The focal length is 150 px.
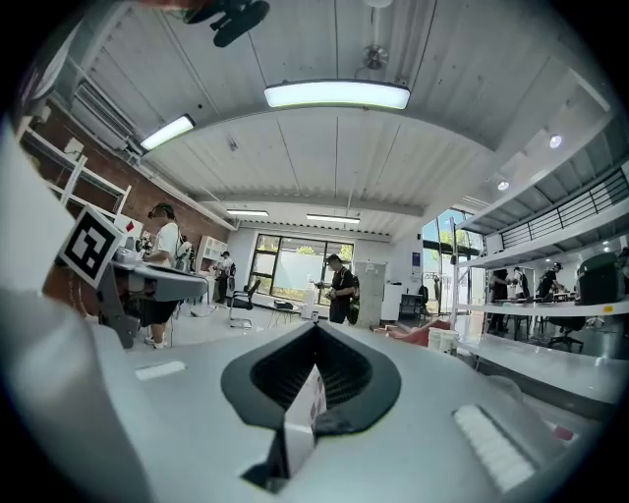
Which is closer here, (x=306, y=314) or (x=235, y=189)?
(x=235, y=189)

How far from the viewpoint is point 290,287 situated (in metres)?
4.701

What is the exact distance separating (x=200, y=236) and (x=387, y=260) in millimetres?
5755

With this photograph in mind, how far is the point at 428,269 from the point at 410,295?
3.988ft

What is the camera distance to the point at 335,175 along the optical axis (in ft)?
7.454

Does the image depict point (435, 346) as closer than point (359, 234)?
Yes

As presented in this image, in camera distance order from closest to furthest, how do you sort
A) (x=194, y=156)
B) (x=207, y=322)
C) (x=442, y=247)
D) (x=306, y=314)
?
(x=194, y=156) → (x=207, y=322) → (x=306, y=314) → (x=442, y=247)

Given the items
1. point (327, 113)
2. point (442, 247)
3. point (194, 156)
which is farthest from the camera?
point (442, 247)

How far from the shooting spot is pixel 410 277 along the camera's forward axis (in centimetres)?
425.0

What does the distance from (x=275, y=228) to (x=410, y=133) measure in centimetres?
438.0

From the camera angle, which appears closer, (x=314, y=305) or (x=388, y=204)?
(x=388, y=204)

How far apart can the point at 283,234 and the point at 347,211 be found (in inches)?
100.26

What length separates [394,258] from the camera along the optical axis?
4441 mm

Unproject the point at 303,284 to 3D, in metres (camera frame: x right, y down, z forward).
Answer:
(-0.495, 1.096, 4.706)

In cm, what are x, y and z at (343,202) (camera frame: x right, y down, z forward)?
(49.3, -94.4, 285.9)

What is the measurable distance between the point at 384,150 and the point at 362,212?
6.134 ft

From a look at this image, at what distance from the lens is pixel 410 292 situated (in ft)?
13.553

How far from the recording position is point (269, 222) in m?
4.872

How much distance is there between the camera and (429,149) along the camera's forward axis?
1398 millimetres

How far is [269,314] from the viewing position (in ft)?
11.975

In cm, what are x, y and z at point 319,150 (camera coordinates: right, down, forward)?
(1.7, -135.9, 181.3)

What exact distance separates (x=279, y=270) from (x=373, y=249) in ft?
10.346

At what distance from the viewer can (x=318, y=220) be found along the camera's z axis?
4.266 meters
